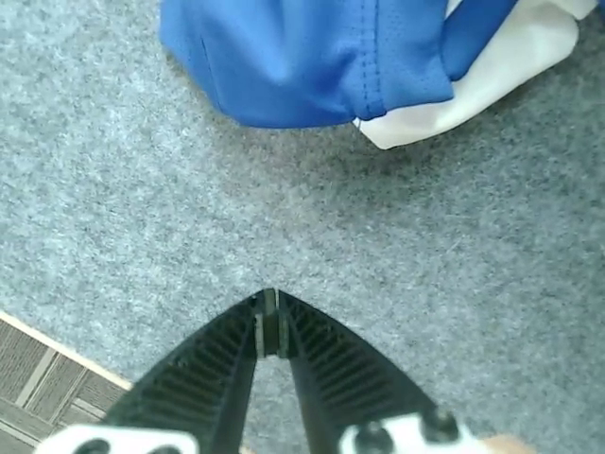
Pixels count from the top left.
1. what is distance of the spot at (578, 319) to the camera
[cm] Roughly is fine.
Close to 19 cm.
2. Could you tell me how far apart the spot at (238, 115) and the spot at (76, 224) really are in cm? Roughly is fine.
approx 9 cm
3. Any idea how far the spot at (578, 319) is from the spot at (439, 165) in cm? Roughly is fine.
roughly 10 cm
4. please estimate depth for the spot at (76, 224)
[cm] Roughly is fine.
That's 19 cm.
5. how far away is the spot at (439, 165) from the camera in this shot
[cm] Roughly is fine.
Close to 17 cm.
